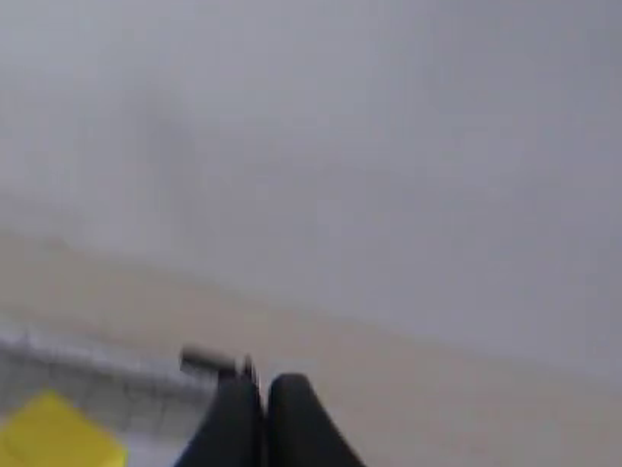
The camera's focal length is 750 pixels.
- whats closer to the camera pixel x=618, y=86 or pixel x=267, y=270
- Pixel x=618, y=86.
